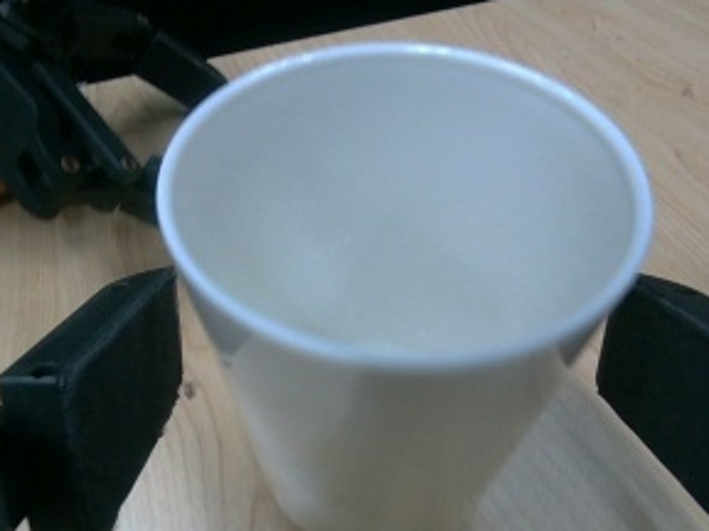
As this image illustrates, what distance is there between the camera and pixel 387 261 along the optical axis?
5.29 inches

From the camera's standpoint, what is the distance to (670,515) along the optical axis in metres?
0.145

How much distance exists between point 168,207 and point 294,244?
46 millimetres

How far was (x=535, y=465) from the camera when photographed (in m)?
0.154

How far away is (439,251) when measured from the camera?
130 mm

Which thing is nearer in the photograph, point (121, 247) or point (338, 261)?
point (338, 261)

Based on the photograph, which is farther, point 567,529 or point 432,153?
point 567,529

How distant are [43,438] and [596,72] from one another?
32.5 centimetres

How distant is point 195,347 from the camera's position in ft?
0.588

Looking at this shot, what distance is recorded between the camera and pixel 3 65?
0.498ft

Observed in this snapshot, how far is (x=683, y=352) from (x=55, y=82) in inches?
7.28

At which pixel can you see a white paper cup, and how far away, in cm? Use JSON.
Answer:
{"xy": [395, 264], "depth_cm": 13.5}

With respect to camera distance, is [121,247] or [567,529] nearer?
[567,529]

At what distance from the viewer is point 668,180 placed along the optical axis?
24.1cm

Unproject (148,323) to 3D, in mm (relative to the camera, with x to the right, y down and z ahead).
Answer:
(-31, 9, 80)

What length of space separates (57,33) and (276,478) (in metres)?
0.172

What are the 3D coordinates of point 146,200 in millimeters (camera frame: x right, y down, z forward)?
(-71, -22, 181)

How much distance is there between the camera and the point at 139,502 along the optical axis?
14.5 centimetres
